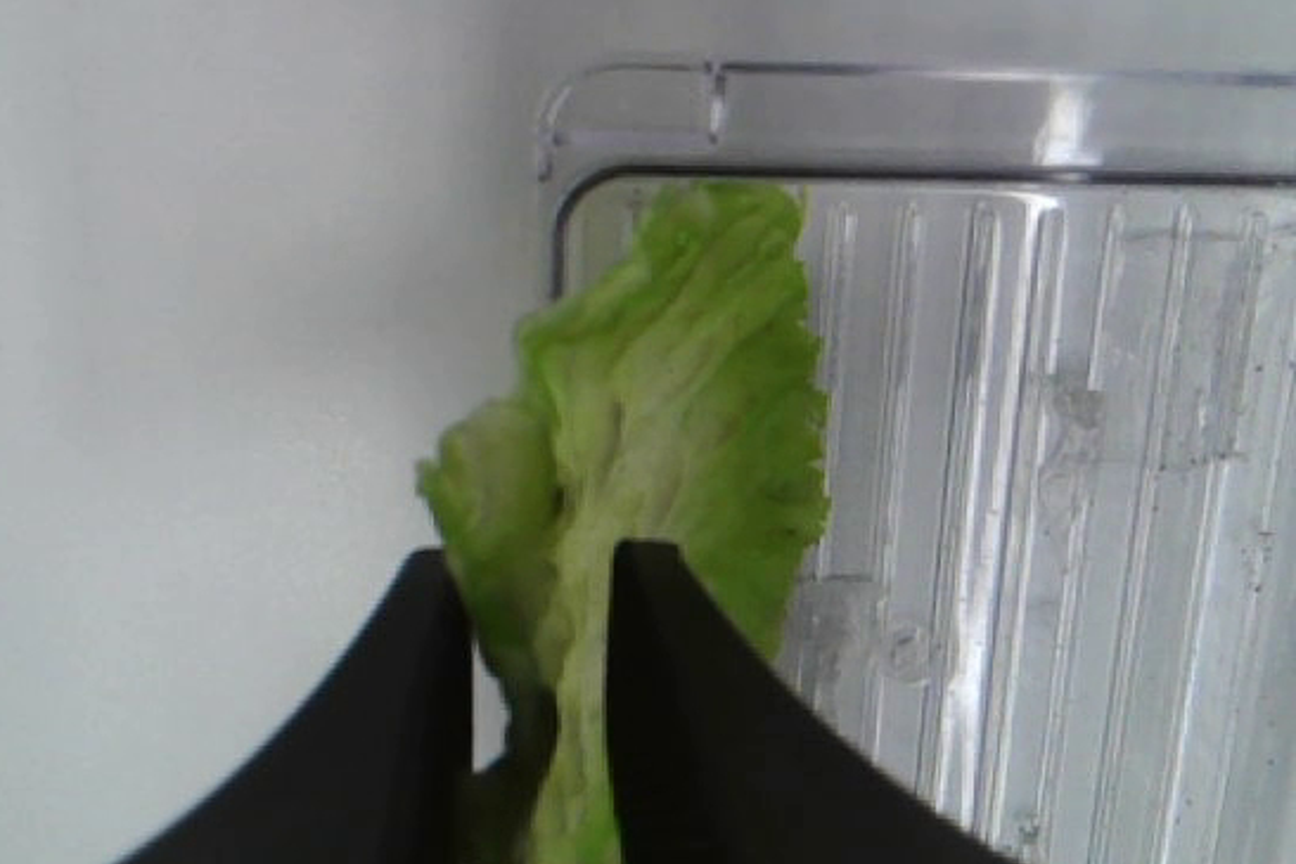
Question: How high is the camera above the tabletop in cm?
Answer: 18.3

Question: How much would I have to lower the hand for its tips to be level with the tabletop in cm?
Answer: 7.1

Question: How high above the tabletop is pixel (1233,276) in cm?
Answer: 0.0

